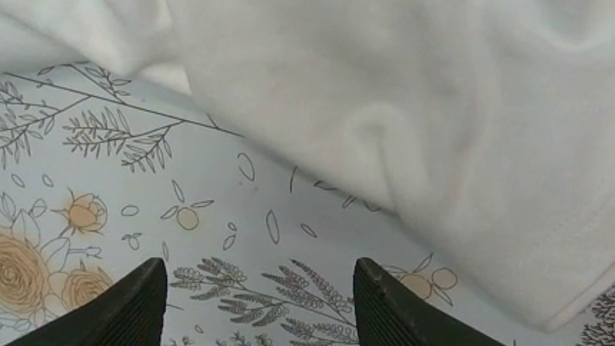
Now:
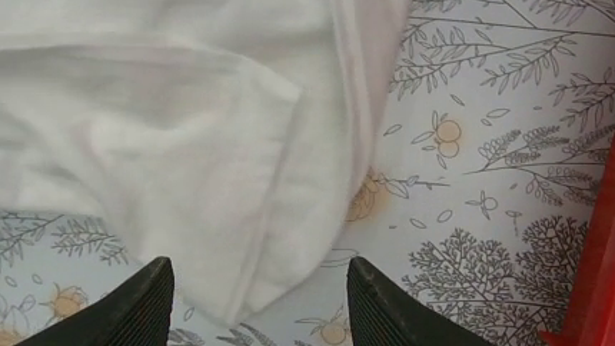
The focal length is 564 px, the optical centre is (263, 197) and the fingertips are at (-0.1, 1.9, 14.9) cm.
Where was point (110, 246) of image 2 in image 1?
[134, 148]
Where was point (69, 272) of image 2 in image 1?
[84, 176]
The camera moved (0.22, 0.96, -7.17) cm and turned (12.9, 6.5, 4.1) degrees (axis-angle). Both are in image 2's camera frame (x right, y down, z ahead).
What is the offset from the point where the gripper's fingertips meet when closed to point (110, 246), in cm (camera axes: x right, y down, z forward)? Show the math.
Same point in image 1: (134, 148)
Lens distortion: small
With the camera's turn undone = (134, 148) rotated by (-12.9, -6.5, -4.1) degrees = (64, 288)
Parallax in x = 64 − 110 = -46 px
Pixels from centre = 64 − 263 = -199 px
Depth = (focal length × move right − pixels from centre × move ahead) ÷ parallax = (564 × 0.22 − (-199) × (-7.17)) ÷ (-46) = (124.08 − 1426.83) ÷ (-46) = -1302.75 ÷ (-46) = 28.3 cm
Right of the camera = (x − centre x) × depth ÷ focal length = (110 − 263) × 28.3 ÷ 564 = -7.7 cm
Down from the camera = (y − centre y) × depth ÷ focal length = (246 − 197) × 28.3 ÷ 564 = 2.5 cm
Offset = (right, down, depth) − fingertips = (-7.7, 2.5, 28.3) − (-0.1, 1.9, 14.9) = (-7.6, 0.6, 13.4) cm
Would closing now pinch that exact spot? no
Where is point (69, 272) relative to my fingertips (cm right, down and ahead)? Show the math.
Same point in image 1: (84, 176)
Lens distortion: small
With the camera's turn undone = (84, 176) rotated by (-12.9, -6.5, -4.1) degrees = (9, 323)
Parallax in x = 9 − 69 = -60 px
Pixels from centre = 9 − 263 = -254 px
Depth = (focal length × move right − pixels from centre × move ahead) ÷ parallax = (564 × 0.22 − (-254) × (-7.17)) ÷ (-60) = (124.08 − 1821.18) ÷ (-60) = -1697.1 ÷ (-60) = 28.3 cm
Right of the camera = (x − centre x) × depth ÷ focal length = (69 − 263) × 28.3 ÷ 564 = -9.7 cm
Down from the camera = (y − centre y) × depth ÷ focal length = (272 − 197) × 28.3 ÷ 564 = 3.8 cm
Offset = (right, down, depth) − fingertips = (-9.7, 3.8, 28.3) − (-0.1, 1.9, 14.9) = (-9.6, 1.9, 13.4) cm
Would closing now pinch that exact spot? no
